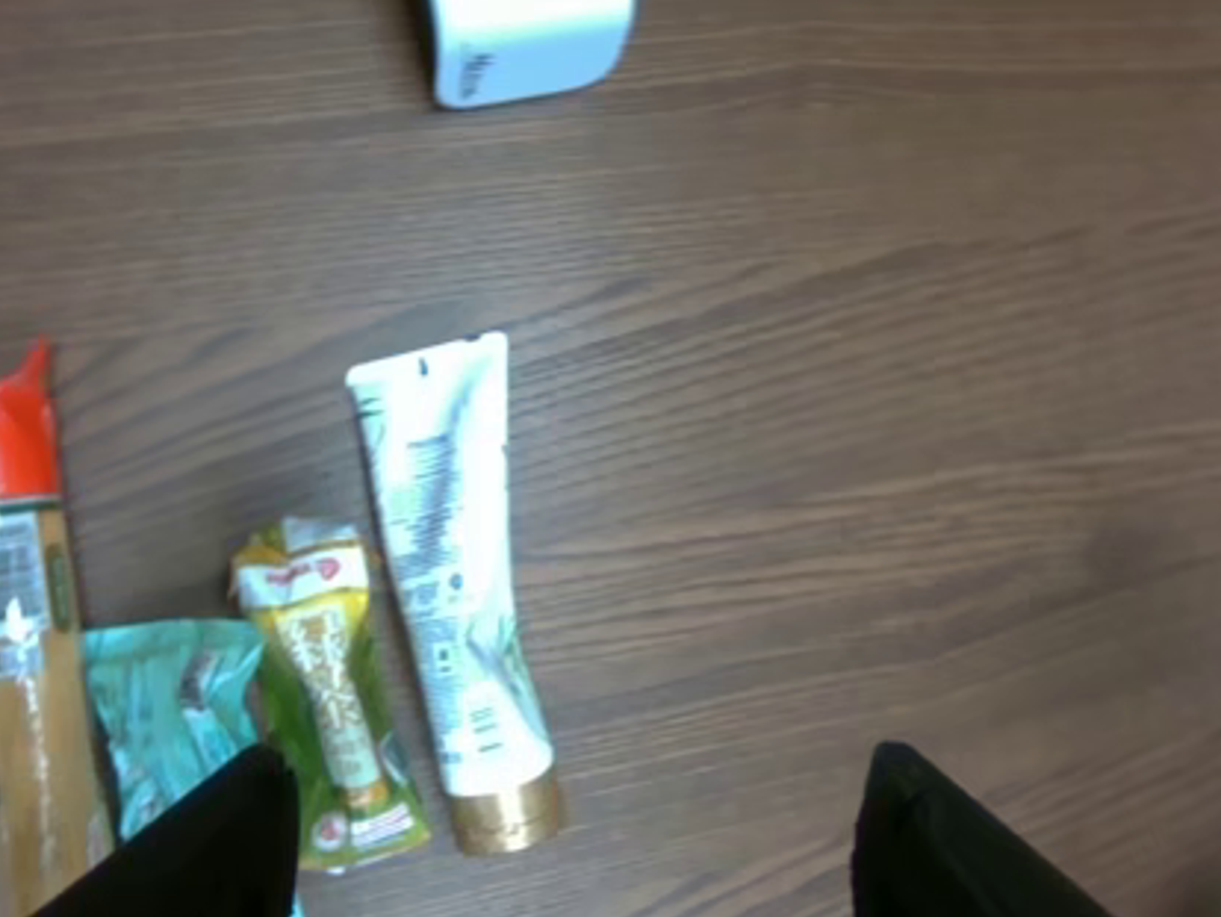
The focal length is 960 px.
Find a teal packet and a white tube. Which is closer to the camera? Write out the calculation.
Teal packet: at (166, 667), depth ≈ 36.9 cm
White tube: at (429, 396), depth ≈ 41.5 cm
Comparison: 36.9 < 41.5
Closer to the camera: teal packet
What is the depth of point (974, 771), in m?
0.487
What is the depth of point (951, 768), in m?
0.484
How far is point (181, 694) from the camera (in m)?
0.364
